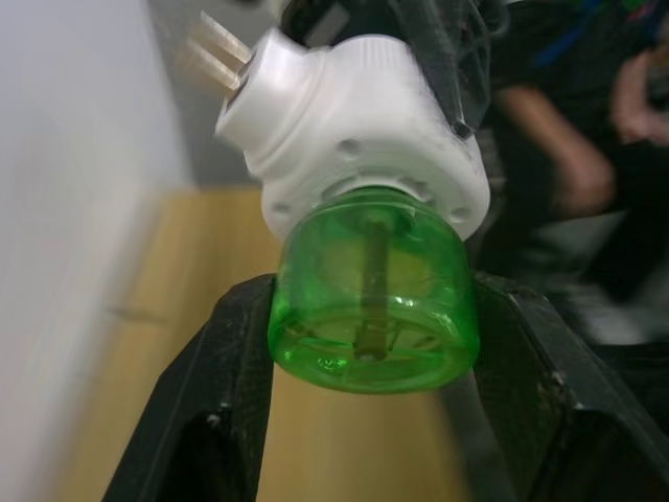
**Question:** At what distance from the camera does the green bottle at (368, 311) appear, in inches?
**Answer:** about 2.9 in

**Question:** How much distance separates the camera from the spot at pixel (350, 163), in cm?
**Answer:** about 9.0 cm

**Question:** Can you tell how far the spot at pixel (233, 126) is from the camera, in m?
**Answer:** about 0.098 m

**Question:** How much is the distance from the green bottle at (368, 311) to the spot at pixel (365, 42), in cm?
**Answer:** about 6.6 cm

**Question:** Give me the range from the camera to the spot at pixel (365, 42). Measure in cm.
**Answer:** about 9.9 cm

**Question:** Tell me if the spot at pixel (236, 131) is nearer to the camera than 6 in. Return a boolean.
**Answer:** true

